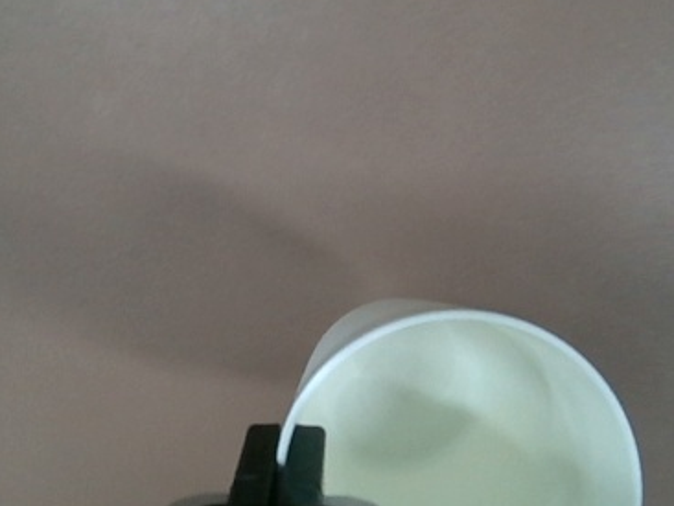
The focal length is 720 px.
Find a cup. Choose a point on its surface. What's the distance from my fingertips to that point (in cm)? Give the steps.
Where the fingertips would meet: at (283, 492), depth ≈ 16.4 cm
Cup: at (463, 416), depth ≈ 23.3 cm
Forward = object depth - fingertip depth = 23.3 - 16.4 = 6.9 cm
Right of the fingertips ≈ 5.4 cm
Down from the fingertips ≈ 0.1 cm
Total distance = √(forward² + right² + down²) = √(6.9² + 5.4² + 0.1²) = 8.8 cm
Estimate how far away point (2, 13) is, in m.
0.263
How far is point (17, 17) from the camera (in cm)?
26.4
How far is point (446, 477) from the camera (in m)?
0.223
